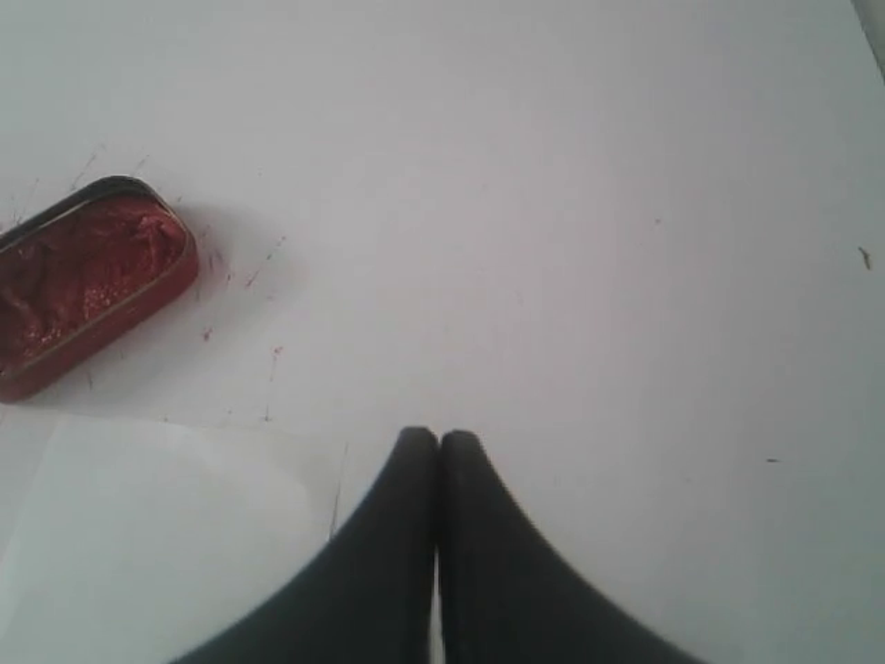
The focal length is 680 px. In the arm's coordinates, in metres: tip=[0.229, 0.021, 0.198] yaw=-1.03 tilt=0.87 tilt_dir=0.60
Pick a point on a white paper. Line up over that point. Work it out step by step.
White paper: pixel (158, 531)
Spot straight below the gripper: (464, 608)
Offset right in the picture ≈ -0.137 m
Offset up in the picture ≈ 0.031 m
Picture right, in the arm's axes = (cos(yaw), sin(yaw)) = (cos(-1.03), sin(-1.03)) = (0.515, -0.857)
Picture up, in the arm's axes = (-sin(yaw), cos(yaw)) = (0.857, 0.515)
Move = offset right × picture right + offset up × picture up = -0.137 × (0.515, -0.857) + 0.031 × (0.857, 0.515) = (-0.044, 0.133) m
Goal = tip + move = (0.229, 0.021) + (-0.044, 0.133) = (0.185, 0.154) m
Distance to move = √((-0.044)² + 0.133²) = 0.140 m
Lined up to begin with (within 0.02 m)? 0.140 ≥ 0.02, so no
